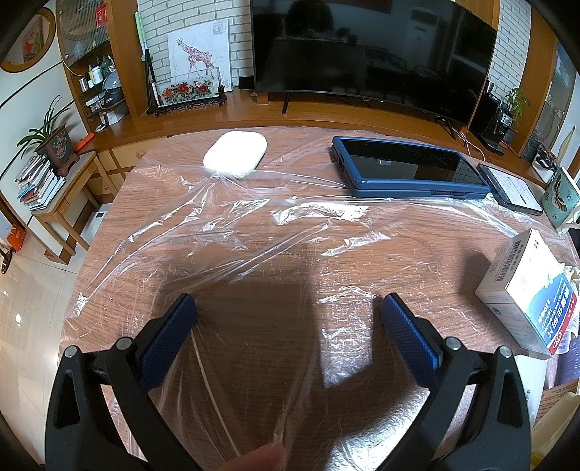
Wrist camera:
1. What's the distance from my viewpoint to the point at (274, 190)?
Options: 15.7cm | 32.6cm | 7.6cm
15.7cm
2. Depth comparison between the point at (430, 119) and the point at (269, 259): which is farther?
Options: the point at (269, 259) | the point at (430, 119)
the point at (430, 119)
3. Estimate the distance from the camera to the point at (327, 270).
Options: 17.4cm | 12.3cm | 24.8cm
12.3cm
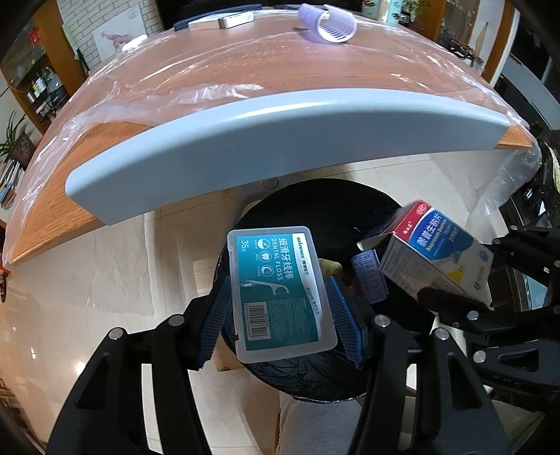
4. What's the distance from my viewpoint to the point at (117, 271)?
Options: 254.0cm | 142.1cm | 79.5cm
79.5cm
5. Depth comparison between the point at (167, 153) and the point at (326, 208): which is farther?
Options: the point at (167, 153) | the point at (326, 208)
the point at (326, 208)
6. Estimate the distance from the camera to the point at (158, 117).
Options: 8.9cm | 18.3cm
8.9cm
